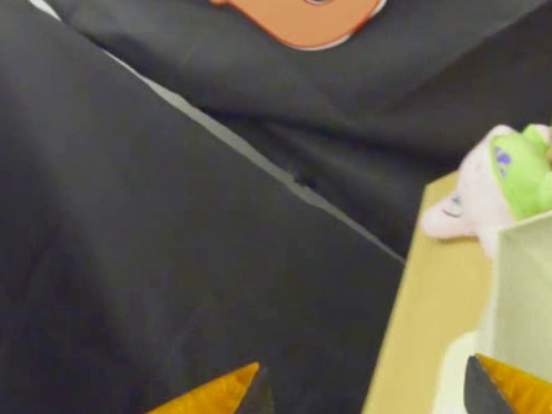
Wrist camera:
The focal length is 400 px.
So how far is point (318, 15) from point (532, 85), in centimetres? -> Roughly 40.0 centimetres
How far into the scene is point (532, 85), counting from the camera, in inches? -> Roughly 21.1 inches
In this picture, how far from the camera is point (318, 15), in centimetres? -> Roughly 62.3 centimetres
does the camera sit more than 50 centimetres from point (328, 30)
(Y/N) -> Y
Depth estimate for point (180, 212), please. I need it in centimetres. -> Roughly 79.9 centimetres
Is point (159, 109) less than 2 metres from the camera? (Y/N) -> Y
